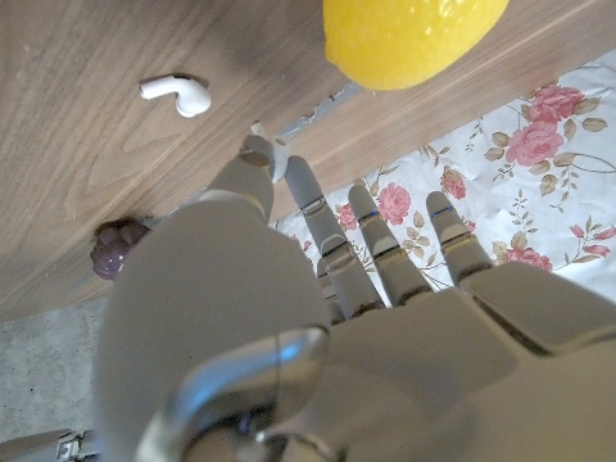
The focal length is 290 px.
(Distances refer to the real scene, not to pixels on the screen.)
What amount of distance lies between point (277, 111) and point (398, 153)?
0.888 ft

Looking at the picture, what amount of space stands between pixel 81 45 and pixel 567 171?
0.473 m

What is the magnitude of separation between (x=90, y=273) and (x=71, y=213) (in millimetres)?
314

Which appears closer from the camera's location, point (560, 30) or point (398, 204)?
point (560, 30)

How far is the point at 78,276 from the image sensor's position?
1.681 feet

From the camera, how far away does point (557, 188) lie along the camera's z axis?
13.58 inches

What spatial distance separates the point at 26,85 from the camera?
134mm

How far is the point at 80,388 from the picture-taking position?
761 mm

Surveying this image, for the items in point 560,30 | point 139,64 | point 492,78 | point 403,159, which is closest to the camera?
point 139,64

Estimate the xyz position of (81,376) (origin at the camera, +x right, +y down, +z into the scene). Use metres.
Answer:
(-0.568, 0.340, 0.769)

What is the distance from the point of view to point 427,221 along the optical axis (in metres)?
0.449

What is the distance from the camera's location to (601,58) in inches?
12.40

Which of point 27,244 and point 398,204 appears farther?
point 398,204

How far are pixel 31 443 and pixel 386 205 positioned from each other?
19.26 inches

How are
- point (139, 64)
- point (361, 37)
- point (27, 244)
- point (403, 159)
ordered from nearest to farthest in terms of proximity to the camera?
1. point (361, 37)
2. point (139, 64)
3. point (27, 244)
4. point (403, 159)

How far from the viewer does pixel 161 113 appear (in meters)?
0.179

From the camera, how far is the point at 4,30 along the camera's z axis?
11.1cm

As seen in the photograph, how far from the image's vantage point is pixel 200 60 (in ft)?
0.490

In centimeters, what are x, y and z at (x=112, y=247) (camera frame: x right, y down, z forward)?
(-19.7, 1.5, 30.9)

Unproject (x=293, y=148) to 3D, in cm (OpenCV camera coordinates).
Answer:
(-1.3, -7.6, 28.8)

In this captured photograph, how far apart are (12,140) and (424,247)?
18.09 inches

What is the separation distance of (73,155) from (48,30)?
0.312ft

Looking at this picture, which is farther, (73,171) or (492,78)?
(492,78)
